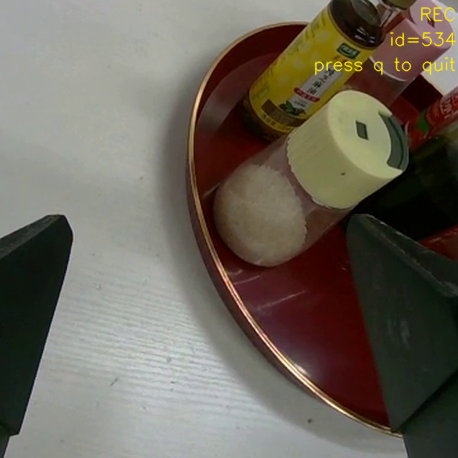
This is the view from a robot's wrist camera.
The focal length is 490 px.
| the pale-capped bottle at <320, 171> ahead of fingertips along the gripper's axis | 5.9 cm. |
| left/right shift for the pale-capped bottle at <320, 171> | Right: 4.9 cm. |
